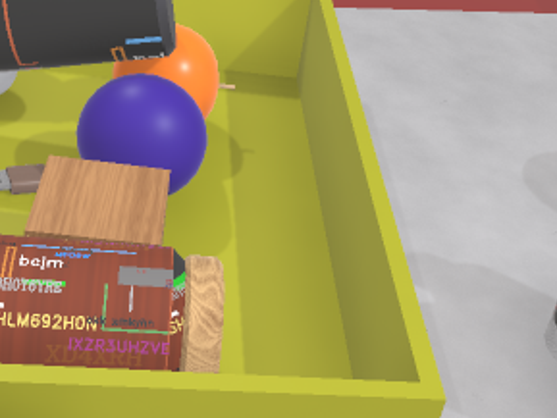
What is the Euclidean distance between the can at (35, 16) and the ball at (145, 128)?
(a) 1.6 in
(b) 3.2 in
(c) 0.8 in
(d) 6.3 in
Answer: (b) 3.2 in
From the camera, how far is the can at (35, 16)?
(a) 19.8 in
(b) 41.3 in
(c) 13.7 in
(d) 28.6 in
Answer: (a) 19.8 in
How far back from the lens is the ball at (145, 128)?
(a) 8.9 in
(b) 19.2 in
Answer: (b) 19.2 in
